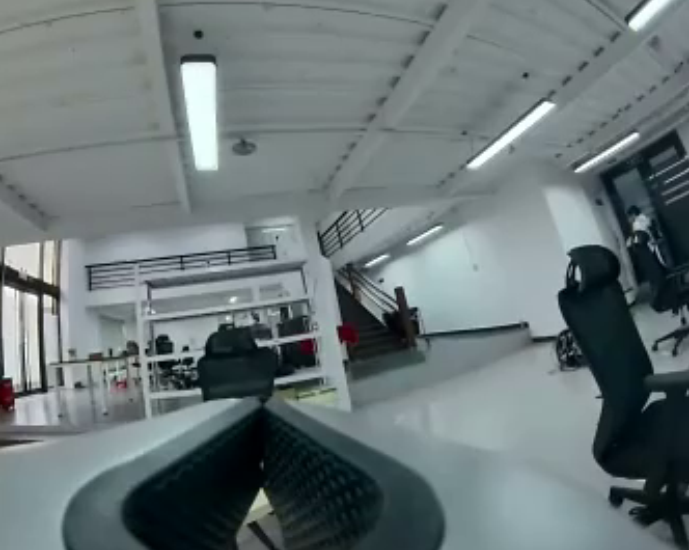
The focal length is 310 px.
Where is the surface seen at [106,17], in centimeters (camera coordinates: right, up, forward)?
(-125.2, 145.0, 107.4)

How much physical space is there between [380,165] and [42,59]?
3.65m

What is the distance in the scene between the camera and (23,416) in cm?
278.1

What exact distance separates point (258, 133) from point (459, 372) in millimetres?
4233

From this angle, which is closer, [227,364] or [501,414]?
[227,364]

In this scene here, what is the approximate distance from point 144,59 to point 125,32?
24.5 centimetres

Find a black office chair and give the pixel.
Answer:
(663,395)

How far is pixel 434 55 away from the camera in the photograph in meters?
2.00

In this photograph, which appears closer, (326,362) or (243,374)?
(243,374)

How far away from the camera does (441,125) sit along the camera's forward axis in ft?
10.92

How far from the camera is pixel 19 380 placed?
391.3cm

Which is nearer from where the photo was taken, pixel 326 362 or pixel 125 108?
pixel 125 108

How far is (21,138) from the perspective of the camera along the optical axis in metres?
1.54

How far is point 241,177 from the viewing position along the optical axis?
337.5 centimetres

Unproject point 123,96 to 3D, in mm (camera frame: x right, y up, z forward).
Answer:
(-1549, 1300, 1672)

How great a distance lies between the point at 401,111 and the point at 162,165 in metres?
2.35

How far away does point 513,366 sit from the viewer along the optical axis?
13.923 ft

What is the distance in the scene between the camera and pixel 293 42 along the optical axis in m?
1.78
